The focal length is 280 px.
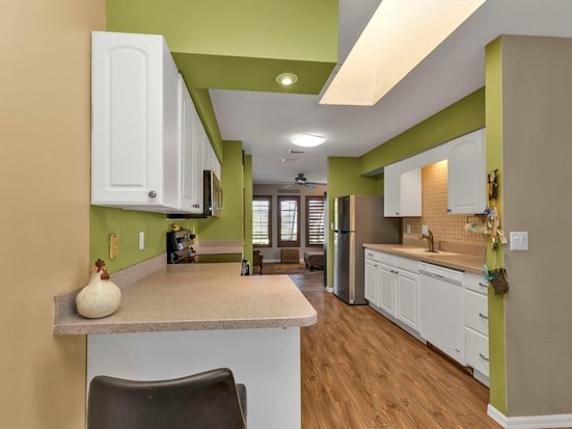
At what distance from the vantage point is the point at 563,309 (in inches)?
74.3

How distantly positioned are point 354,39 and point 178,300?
1858 millimetres

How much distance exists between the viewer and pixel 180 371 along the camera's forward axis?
1230mm

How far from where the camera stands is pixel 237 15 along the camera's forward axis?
4.69ft

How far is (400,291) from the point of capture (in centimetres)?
340

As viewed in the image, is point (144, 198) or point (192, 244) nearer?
point (144, 198)

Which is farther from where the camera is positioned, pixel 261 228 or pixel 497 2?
pixel 261 228

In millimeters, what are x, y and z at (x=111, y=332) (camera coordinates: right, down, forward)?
(-655, 443, 1040)

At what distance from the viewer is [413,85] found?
2.47 metres

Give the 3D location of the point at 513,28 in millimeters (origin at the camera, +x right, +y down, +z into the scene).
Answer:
(1379, -1130, 1792)

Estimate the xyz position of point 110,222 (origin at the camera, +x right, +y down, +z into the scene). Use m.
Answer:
(-0.91, 0.04, 1.44)

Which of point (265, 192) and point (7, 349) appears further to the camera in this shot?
point (265, 192)

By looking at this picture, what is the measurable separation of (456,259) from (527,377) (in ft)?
3.65

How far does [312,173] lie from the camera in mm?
6999

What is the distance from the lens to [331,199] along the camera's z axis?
5194 mm

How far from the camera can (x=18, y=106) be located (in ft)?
2.84

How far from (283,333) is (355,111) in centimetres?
251

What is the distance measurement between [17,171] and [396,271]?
3518mm

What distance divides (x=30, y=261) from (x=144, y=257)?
103cm

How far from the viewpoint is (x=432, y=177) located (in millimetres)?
3822

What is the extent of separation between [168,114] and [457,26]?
5.77 ft

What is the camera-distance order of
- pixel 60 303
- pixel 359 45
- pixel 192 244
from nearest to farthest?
pixel 60 303, pixel 359 45, pixel 192 244

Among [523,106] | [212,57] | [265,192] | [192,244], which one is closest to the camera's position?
[212,57]
